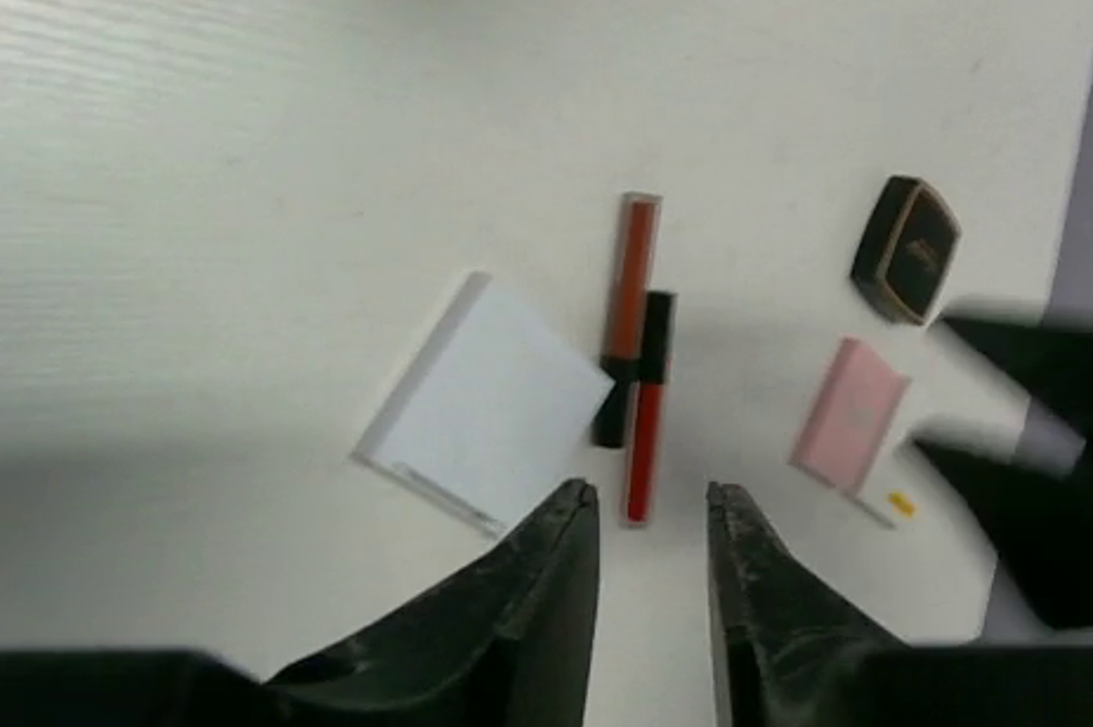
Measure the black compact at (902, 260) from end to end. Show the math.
Actual size ≈ 7.4 cm
Edge pixels: (881, 318), (929, 187)
Size in pixels = sqrt((929 - 881)^2 + (318 - 187)^2) = 140 px
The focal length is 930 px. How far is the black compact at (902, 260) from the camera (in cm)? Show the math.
Distance from the camera = focal length * actual size / size in pixels = 930 * 7.4 / 140 = 49.2 cm
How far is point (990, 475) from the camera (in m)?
0.250
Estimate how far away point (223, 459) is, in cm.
27.8
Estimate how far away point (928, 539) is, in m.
0.637
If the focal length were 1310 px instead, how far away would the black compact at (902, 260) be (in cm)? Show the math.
Distance from the camera = focal length * actual size / size in pixels = 1310 * 7.4 / 140 = 69.2 cm
